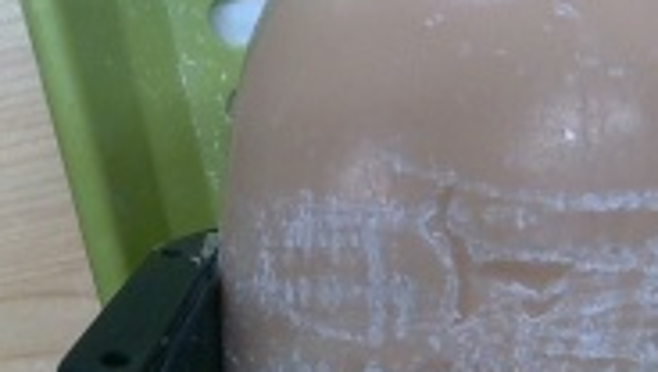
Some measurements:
Input: Next, the distance between the surface at (59, 19) and the tan soap bar at (477, 291).
A: 203 millimetres
B: 95 millimetres
Output: B
Input: How far back from the lens is the tan soap bar at (477, 291)?
A: 66 millimetres
B: 31 millimetres
Output: A
Input: how far is it the surface at (466, 359) to the surface at (413, 262)
Output: 10 millimetres
Input: Quick one: depth of the surface at (466, 359)?
A: 231 millimetres
B: 66 millimetres
C: 101 millimetres
D: 153 millimetres
Output: B
Input: depth check: the surface at (273, 230) beyond the surface at (41, 105)?
A: Yes
B: No
Output: B
Input: depth of the surface at (59, 19)
A: 134 millimetres
B: 36 millimetres
C: 18 millimetres
D: 69 millimetres
Output: A
Input: camera to the surface at (105, 298) distance pls
A: 137 millimetres
B: 211 millimetres
Output: A
